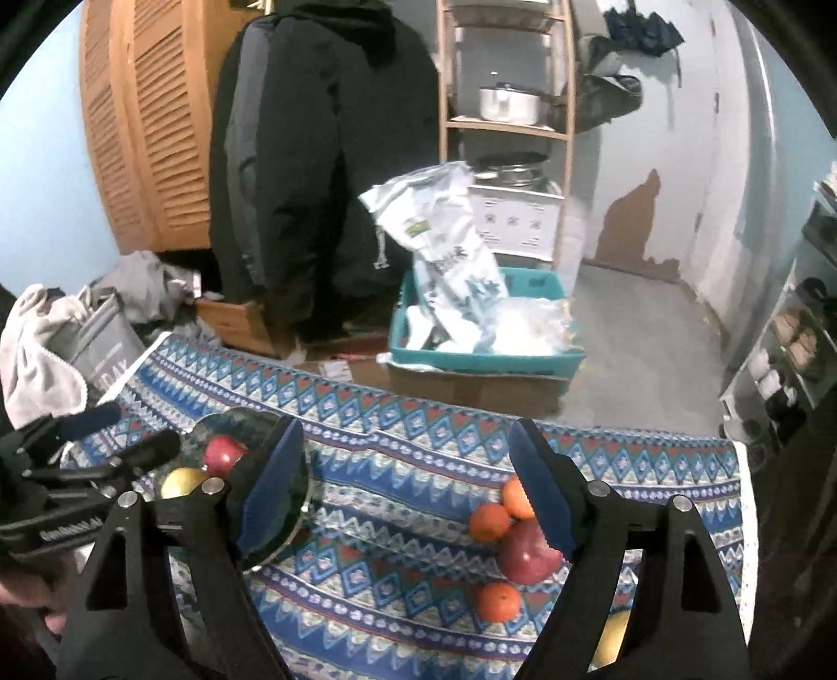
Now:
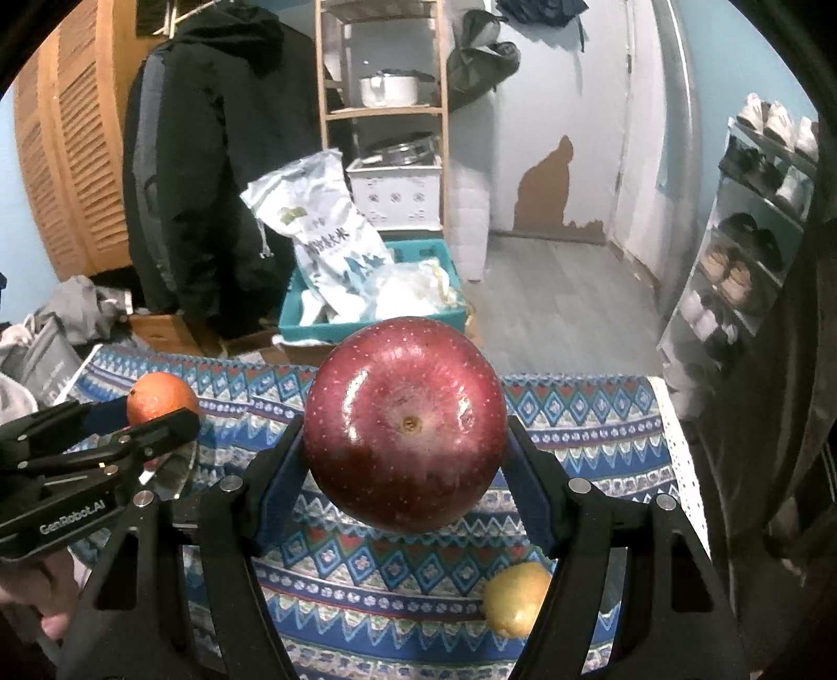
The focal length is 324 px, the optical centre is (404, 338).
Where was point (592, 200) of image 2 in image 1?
[673, 238]
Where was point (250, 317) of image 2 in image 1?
[334, 320]
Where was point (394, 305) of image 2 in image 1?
[514, 340]
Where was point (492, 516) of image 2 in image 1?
hidden
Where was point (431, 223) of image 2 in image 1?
[544, 253]
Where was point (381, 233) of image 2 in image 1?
[495, 256]
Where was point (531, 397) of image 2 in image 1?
[646, 455]
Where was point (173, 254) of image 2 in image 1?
[269, 248]
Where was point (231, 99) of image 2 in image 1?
[349, 88]
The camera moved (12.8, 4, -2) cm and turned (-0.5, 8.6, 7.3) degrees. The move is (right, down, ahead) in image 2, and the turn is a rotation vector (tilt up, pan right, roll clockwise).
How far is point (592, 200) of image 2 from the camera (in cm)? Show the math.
Match in image 1: (673, 238)
Lens distortion: too large to triangulate
Estimated depth ≈ 140.4 cm
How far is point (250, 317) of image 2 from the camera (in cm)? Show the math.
Match in image 1: (334, 320)
Lens distortion: too large to triangulate
Estimated depth ≈ 92.0 cm
